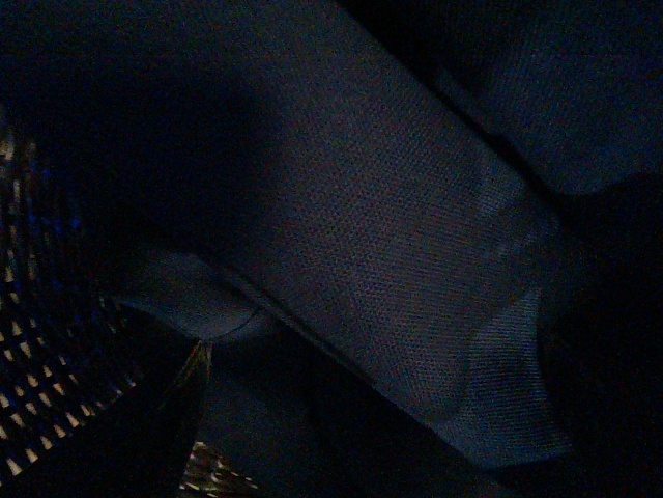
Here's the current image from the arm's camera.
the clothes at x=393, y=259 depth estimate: 7.4 centimetres
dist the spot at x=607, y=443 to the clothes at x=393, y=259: 5.5 centimetres
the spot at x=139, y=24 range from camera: 7.0 centimetres
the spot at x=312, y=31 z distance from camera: 6.9 centimetres
